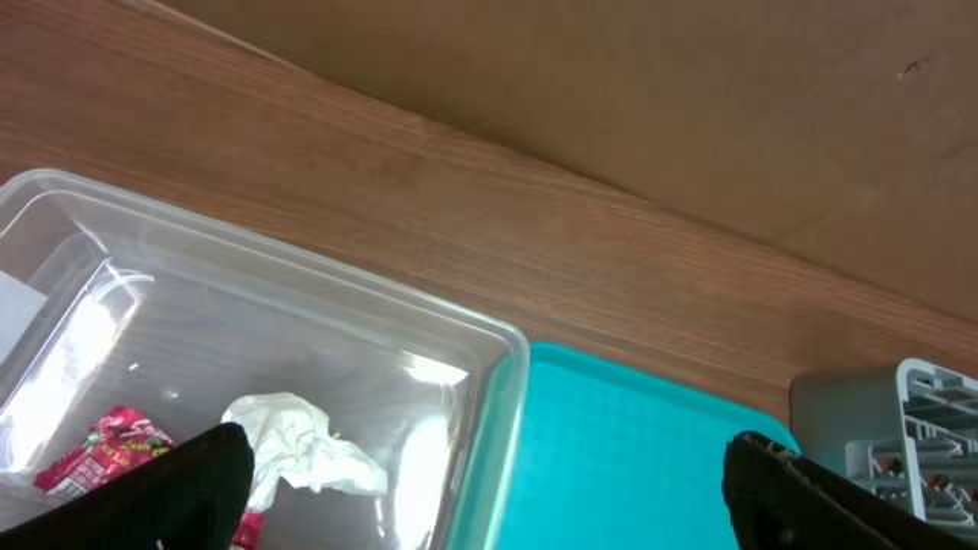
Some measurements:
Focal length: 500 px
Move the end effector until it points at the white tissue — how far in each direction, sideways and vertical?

Left: 112mm, down: 175mm.

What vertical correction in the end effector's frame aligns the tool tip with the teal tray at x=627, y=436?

Down: 239mm.

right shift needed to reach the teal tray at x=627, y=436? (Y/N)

Y.

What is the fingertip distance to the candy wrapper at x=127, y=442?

314mm.

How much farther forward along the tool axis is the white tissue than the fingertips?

163mm.

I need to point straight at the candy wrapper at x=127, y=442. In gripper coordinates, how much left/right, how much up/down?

Left: 225mm, down: 154mm.

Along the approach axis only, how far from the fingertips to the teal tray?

252mm.

